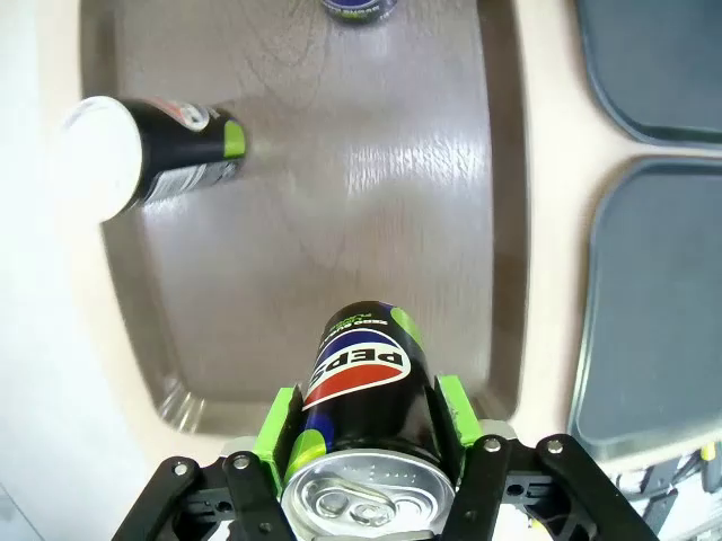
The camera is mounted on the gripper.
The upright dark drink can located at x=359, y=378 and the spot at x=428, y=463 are 39 millimeters apart.
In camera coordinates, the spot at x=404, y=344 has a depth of 154 millimeters.
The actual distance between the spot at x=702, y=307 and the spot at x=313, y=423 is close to 338 millimeters.
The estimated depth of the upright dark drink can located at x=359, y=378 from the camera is 125 millimeters.
